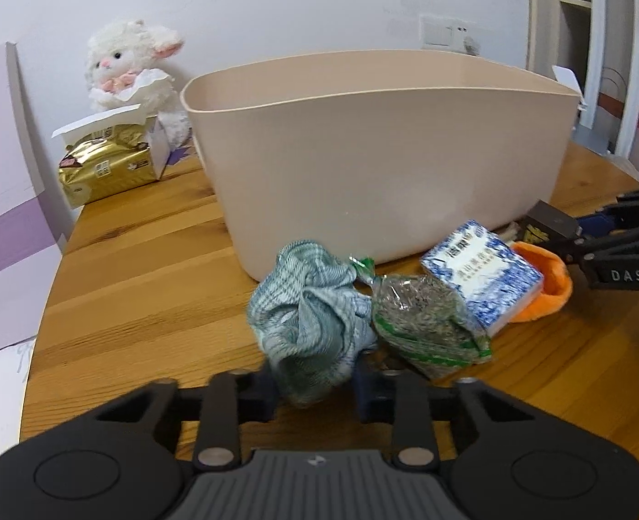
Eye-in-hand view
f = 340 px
real distance pixel (444,131) to the gold tissue pack located at (108,172): 37.2 cm
camera-nearest of the white plush lamb located at (133,64) and the tabletop located at (142,279): The tabletop
real distance the checked cloth located at (311,316) to the tabletop located at (142,279): 17.8 cm
the checked cloth located at (311,316)/pixel (450,104) closer to camera: The checked cloth located at (311,316)
